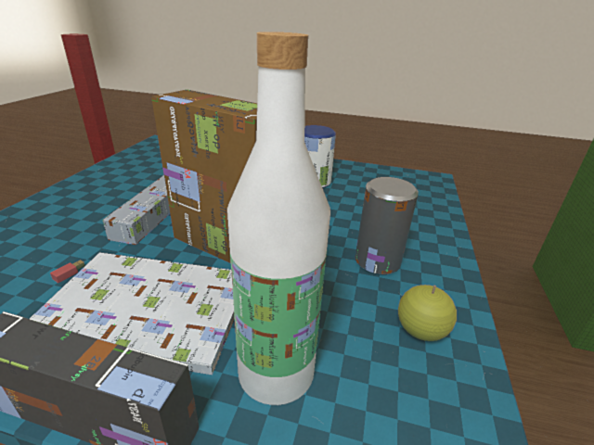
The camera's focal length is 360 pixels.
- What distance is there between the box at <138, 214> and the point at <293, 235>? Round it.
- 38 cm or so.
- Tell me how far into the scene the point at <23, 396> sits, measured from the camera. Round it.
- 29 cm, roughly.
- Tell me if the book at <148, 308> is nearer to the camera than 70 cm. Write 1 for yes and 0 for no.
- 1
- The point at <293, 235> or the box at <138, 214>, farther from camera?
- The box at <138, 214> is more distant.
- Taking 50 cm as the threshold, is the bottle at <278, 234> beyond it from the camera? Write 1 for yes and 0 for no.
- 0
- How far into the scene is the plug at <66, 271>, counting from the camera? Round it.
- 46 cm.
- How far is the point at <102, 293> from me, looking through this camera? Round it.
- Approximately 43 cm.
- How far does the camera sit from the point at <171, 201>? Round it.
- Estimated at 52 cm.
